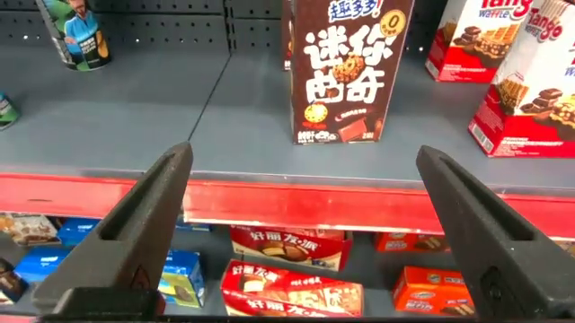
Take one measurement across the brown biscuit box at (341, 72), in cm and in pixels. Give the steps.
True span ≈ 9.0 cm
Edges: (291, 72), (395, 72)
Span in pixels = 395 - 291 = 104 px
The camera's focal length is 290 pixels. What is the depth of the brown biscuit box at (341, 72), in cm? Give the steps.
Distance from the camera = focal length · true span / span in pixels = 290 · 9.0 / 104 = 25.1 cm
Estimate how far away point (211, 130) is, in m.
0.312
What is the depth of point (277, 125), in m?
0.320
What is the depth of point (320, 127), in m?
0.285
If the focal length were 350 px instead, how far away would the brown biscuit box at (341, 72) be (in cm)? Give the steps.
Distance from the camera = focal length · true span / span in pixels = 350 · 9.0 / 104 = 30.3 cm
